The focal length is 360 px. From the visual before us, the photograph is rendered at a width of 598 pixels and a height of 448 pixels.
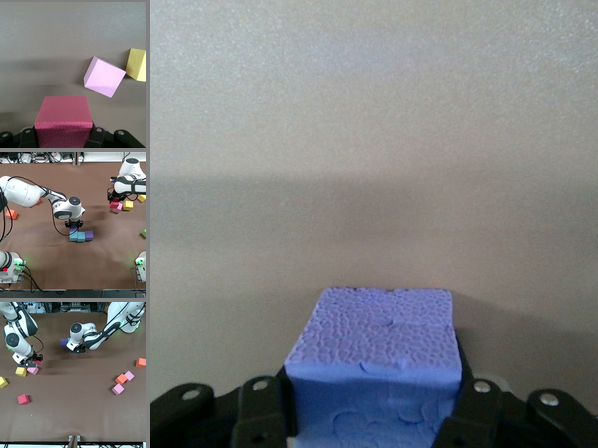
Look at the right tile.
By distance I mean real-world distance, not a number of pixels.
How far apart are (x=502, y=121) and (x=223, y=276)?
0.465ft

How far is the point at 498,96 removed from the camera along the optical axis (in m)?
0.138

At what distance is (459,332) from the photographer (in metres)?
0.165

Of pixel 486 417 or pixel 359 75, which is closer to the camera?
pixel 486 417

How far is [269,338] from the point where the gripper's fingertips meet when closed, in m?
0.058

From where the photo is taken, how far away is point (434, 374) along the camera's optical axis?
0.107 meters

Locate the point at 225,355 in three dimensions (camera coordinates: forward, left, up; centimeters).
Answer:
(18.6, 7.4, -6.6)

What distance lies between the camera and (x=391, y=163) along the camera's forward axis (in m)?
0.150

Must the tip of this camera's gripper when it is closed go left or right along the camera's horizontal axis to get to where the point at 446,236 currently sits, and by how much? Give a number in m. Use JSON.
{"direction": "right", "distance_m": 0.027}

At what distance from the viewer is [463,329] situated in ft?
0.540

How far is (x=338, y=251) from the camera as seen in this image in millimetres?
163

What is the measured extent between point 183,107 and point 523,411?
6.73 inches

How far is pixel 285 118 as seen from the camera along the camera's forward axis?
5.97 inches

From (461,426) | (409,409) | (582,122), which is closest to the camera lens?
(461,426)

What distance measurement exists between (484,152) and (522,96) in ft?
0.083

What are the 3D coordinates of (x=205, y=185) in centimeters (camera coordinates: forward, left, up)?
(16.4, 7.3, 1.7)

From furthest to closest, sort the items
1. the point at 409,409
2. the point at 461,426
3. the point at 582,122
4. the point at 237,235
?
1. the point at 237,235
2. the point at 582,122
3. the point at 409,409
4. the point at 461,426

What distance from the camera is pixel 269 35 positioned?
0.144m

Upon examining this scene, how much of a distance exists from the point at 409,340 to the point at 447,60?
0.344 ft

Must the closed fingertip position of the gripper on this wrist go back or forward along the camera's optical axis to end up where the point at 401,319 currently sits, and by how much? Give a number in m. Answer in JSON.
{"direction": "back", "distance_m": 0.030}

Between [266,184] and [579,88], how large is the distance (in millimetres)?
133

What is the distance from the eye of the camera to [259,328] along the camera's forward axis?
0.588 feet

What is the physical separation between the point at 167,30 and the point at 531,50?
14.2 centimetres

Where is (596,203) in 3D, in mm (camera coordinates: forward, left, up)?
(142, -92, 9)

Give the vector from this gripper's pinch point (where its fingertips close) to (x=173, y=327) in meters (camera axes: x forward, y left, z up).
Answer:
(0.022, 0.102, 0.013)

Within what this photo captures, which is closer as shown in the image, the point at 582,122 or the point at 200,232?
the point at 582,122

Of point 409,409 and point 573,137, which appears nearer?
point 409,409
